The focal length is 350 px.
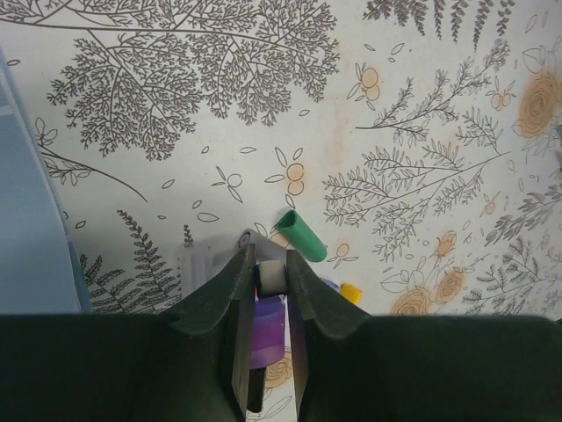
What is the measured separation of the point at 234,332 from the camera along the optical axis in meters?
0.071

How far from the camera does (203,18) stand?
0.132 m

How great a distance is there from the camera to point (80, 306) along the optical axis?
119mm

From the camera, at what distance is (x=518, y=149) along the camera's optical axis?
244mm

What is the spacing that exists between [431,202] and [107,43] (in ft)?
0.643

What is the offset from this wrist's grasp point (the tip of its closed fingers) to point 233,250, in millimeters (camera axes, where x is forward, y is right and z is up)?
(18, -19, 1)

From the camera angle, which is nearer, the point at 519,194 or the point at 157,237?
the point at 157,237

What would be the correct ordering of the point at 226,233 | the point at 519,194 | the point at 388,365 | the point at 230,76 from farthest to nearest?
the point at 519,194 → the point at 226,233 → the point at 230,76 → the point at 388,365

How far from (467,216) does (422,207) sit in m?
0.049

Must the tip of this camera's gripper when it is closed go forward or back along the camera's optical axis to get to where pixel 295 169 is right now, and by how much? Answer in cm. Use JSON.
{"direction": "forward", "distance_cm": 2.0}

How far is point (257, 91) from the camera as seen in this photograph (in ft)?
0.493

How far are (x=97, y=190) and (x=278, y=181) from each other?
7.9 centimetres

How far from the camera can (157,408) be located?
0.036 m

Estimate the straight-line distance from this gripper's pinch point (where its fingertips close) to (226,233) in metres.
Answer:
0.027

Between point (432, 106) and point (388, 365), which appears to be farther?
point (432, 106)

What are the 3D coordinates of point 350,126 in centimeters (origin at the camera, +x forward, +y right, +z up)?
(17.6, 3.9, 4.5)

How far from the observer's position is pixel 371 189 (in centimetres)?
19.5

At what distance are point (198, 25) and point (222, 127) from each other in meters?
0.040

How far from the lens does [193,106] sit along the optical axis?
0.461 feet

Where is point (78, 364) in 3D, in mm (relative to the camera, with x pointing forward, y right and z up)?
(31, -18, -14)

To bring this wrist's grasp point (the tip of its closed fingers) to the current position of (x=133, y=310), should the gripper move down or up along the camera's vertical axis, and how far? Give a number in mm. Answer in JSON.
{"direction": "down", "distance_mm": 26}

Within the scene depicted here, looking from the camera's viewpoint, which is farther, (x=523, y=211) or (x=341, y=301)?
(x=523, y=211)

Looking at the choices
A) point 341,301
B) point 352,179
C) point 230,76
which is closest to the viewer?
point 341,301

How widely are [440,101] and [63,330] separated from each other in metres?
0.216

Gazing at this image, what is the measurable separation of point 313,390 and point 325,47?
0.477ft

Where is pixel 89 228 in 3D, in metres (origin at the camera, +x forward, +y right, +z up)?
(0.137, -0.074, -0.006)

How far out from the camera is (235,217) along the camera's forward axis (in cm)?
16.4
